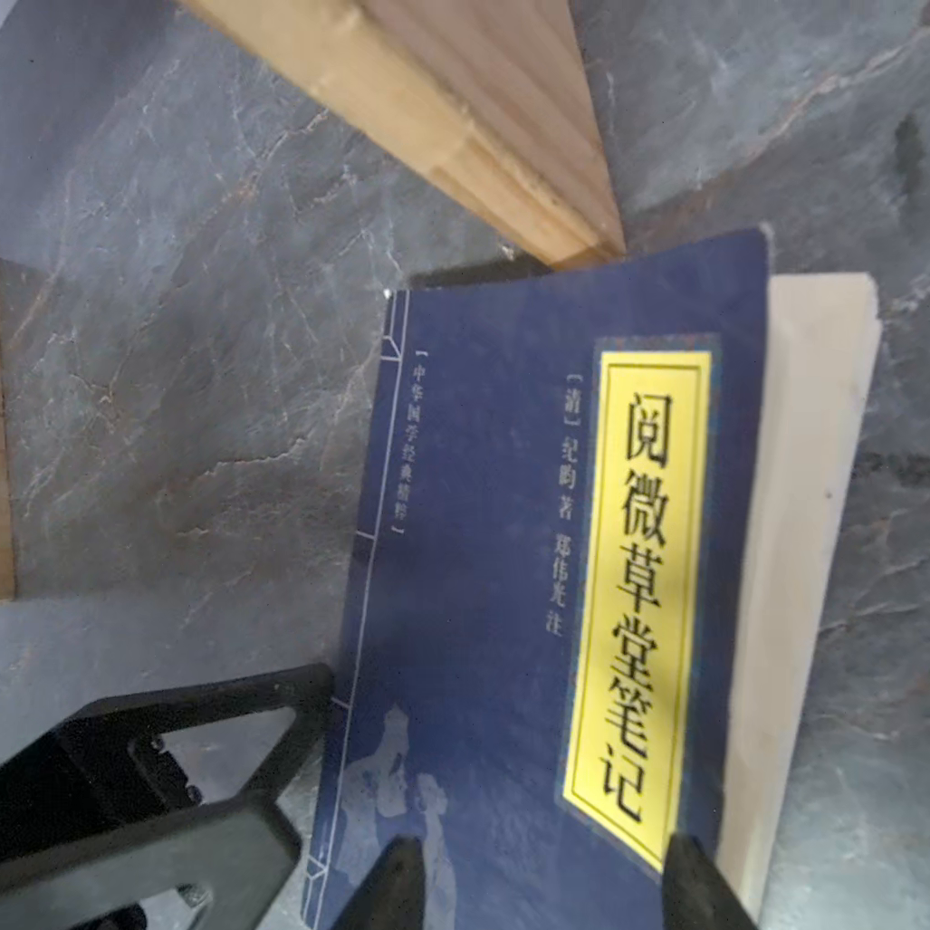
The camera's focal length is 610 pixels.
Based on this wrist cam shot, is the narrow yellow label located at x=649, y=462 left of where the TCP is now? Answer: no
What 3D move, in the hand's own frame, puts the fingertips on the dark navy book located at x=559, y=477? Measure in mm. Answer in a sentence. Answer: Move the gripper 6 mm right, 36 mm up and 62 mm forward.
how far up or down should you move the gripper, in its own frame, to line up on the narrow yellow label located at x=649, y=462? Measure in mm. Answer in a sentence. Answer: Shift 45 mm up.
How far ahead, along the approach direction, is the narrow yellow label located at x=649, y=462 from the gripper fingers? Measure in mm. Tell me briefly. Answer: 46 mm from the fingertips.
